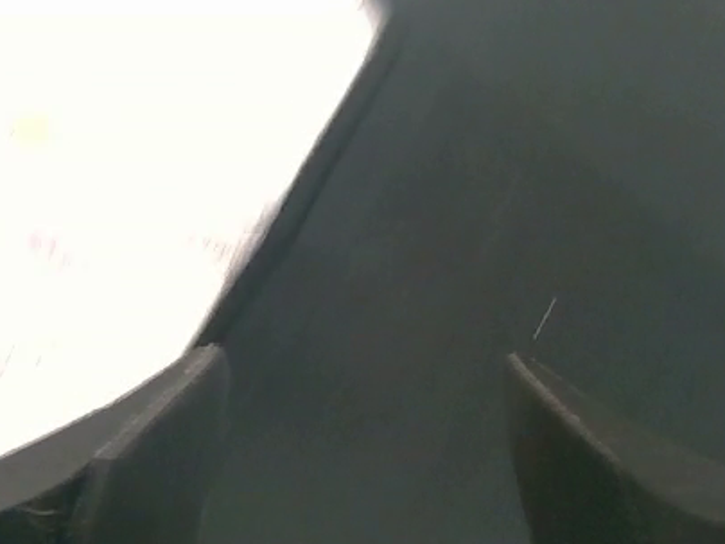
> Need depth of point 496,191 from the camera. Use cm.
~23.0 centimeters.
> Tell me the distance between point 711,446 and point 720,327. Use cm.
~4.9 centimeters.
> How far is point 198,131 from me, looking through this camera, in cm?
~20.4 centimeters.
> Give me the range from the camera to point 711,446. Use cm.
~27.6 centimeters.
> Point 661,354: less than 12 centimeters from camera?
No.
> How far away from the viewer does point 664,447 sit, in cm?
~9.2 centimeters.
